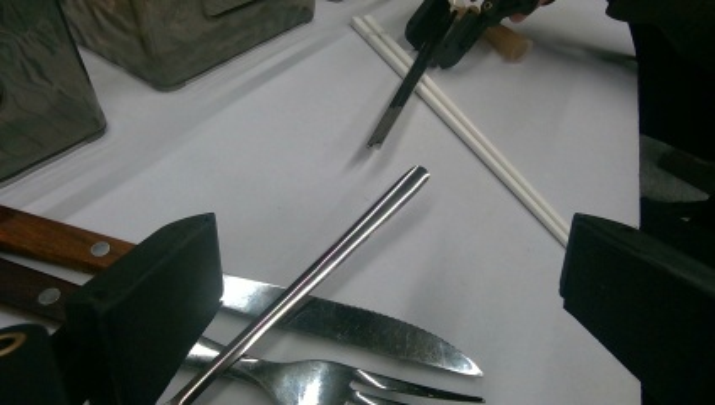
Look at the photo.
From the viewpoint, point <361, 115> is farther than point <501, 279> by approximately 0.060 m.
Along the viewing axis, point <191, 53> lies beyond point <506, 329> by 0.058 m.
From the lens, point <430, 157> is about 0.212 m away.
